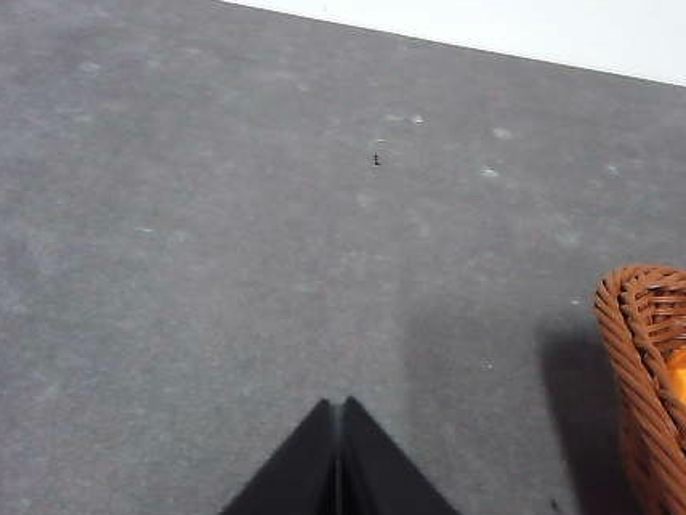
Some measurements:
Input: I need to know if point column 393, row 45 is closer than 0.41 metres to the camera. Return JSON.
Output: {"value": false}
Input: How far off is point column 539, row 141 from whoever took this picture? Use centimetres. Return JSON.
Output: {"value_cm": 55.8}
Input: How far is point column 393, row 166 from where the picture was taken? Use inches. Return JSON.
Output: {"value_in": 19.0}
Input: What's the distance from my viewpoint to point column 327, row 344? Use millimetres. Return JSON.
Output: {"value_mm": 326}
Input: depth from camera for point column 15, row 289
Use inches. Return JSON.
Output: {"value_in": 12.6}
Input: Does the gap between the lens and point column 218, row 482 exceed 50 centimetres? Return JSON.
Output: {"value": false}
